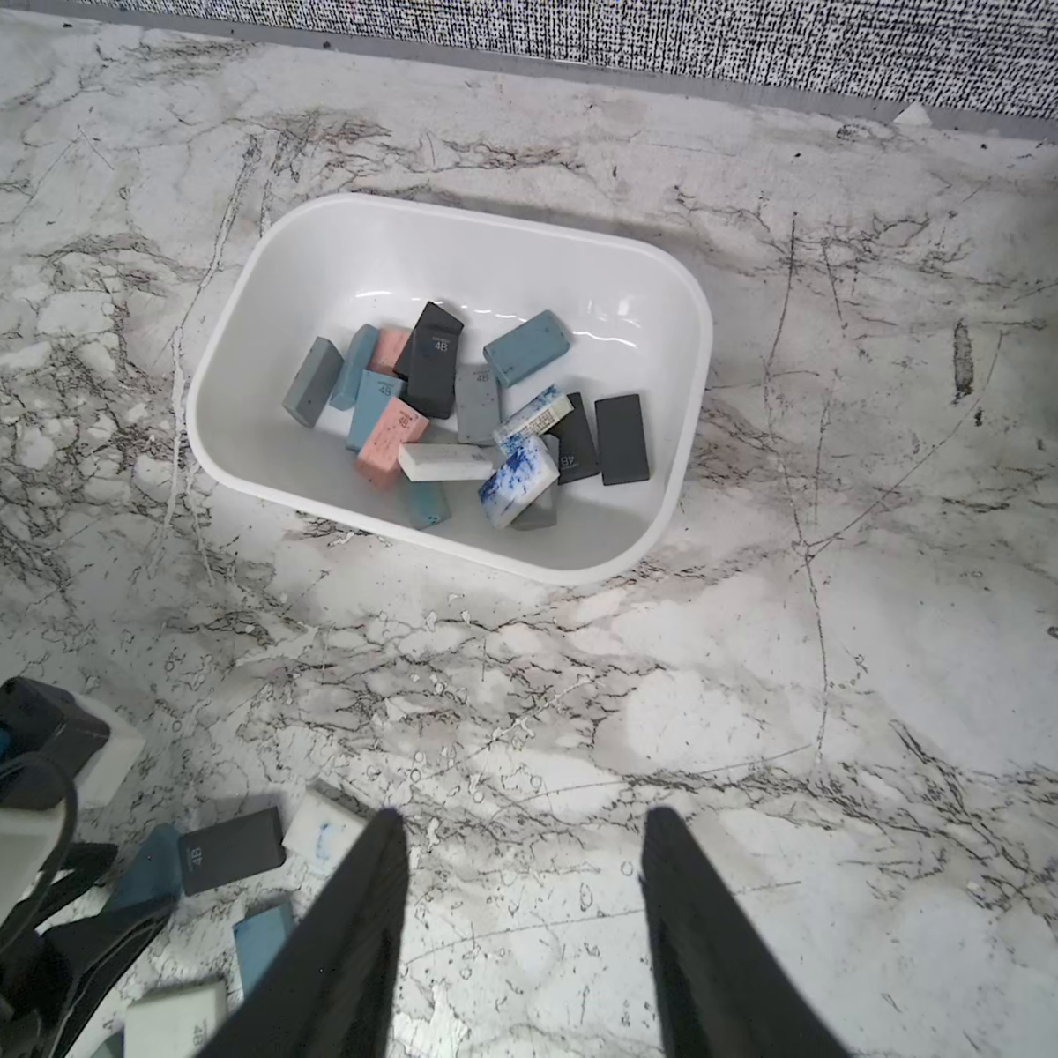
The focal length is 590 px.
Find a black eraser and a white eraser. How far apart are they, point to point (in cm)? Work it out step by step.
Black eraser: pixel (228, 850), depth ≈ 29.3 cm
White eraser: pixel (428, 460), depth ≈ 30.9 cm
Gap across the image ≈ 20.5 cm
Depth gap = 30.9 − 29.3 = 1.6 cm
Total distance = √(gap across the image² + depth gap²) = √(20.5² + 1.6²) = 20.6 cm
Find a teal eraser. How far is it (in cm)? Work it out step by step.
Location: (364, 339)
Edges: (339, 409), (370, 325)
Apparent span = √((370 − 339)² + (409 − 325)²) = 90 px
True span ≈ 5.0 cm
Distance from the camera = focal length × true span / apparent span = 590 × 5.0 / 90 = 32.8 cm
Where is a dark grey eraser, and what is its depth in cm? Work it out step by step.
Location: (316, 376)
Edges: (295, 418), (334, 346)
Apparent span = √((334 − 295)² + (418 − 346)²) = 82 px
True span ≈ 4.6 cm
Distance from the camera = focal length × true span / apparent span = 590 × 4.6 / 82 = 33.1 cm
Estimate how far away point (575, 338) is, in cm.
35.1
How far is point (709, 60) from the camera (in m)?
0.381
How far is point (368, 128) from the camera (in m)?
0.436
